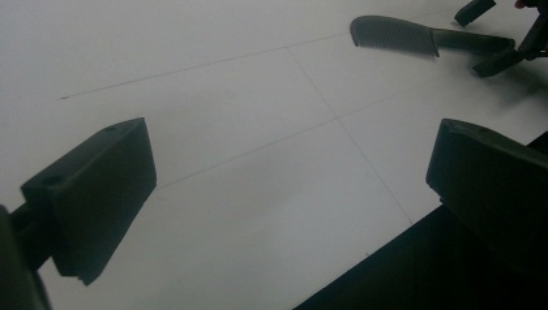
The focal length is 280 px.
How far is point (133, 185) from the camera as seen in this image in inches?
3.10

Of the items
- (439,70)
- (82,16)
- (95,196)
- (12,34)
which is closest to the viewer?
(95,196)

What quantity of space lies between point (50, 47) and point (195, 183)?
161mm

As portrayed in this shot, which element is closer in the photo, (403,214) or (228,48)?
(403,214)

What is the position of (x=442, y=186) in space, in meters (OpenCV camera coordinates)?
(0.051, 0.010, 0.085)

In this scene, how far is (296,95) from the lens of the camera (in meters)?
0.258

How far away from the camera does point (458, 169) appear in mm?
79

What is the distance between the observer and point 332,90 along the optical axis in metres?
0.271

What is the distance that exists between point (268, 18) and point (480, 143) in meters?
0.274

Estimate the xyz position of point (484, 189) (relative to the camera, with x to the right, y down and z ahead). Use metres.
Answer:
(0.054, 0.009, 0.072)

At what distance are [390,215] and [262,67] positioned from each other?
17.1 cm

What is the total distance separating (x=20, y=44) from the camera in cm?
21.5

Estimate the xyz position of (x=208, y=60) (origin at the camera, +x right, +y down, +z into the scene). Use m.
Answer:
(-0.059, -0.084, 0.252)

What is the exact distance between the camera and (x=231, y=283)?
0.566ft

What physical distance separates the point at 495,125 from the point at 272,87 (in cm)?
24.9

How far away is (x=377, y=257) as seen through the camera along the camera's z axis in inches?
8.02

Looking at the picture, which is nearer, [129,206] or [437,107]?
[129,206]

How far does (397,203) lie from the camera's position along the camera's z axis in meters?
0.229

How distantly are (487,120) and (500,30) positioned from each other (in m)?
0.200

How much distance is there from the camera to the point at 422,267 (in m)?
0.208

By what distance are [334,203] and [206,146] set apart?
10.6 centimetres

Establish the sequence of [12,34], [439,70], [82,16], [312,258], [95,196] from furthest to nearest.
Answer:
[439,70] > [82,16] > [12,34] > [312,258] > [95,196]

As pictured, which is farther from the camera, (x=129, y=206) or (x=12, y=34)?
(x=12, y=34)
